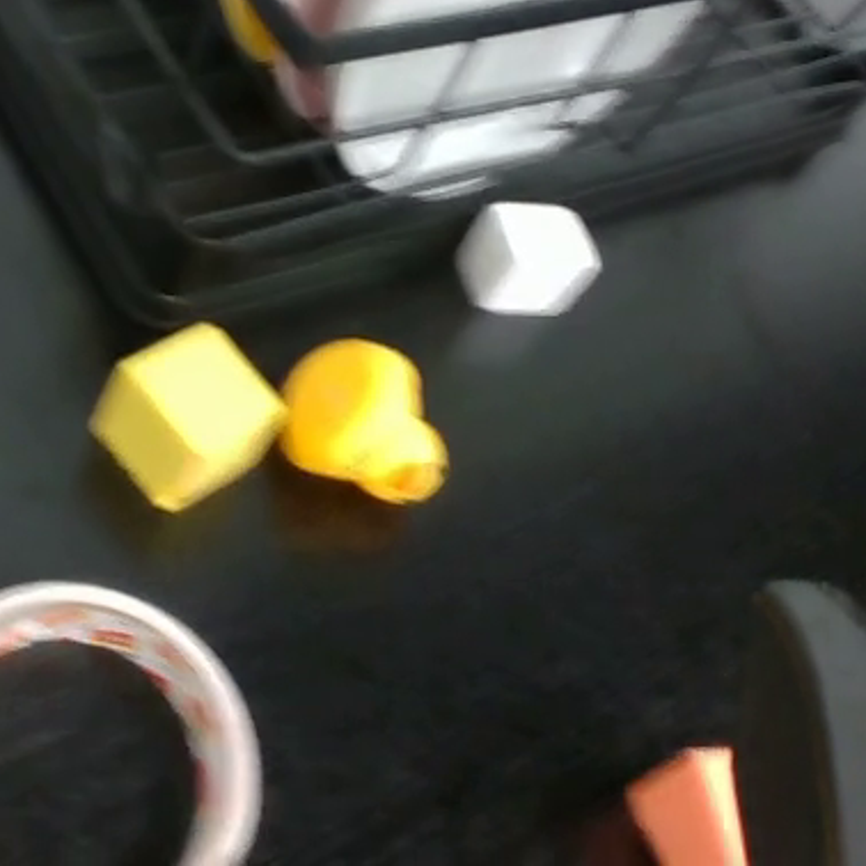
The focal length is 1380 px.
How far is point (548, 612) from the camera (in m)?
0.457
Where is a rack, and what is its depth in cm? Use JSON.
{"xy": [154, 168], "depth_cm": 49.8}
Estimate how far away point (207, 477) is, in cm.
42.3
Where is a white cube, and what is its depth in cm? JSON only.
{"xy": [528, 257], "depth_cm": 51.6}
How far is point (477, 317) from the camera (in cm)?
53.1
